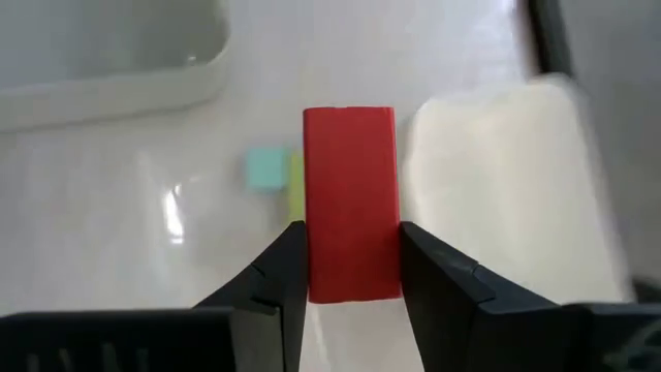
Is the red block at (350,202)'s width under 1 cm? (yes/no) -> No
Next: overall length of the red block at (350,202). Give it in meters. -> 0.058 m, roughly.
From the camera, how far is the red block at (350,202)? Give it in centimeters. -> Close to 10.0 cm.
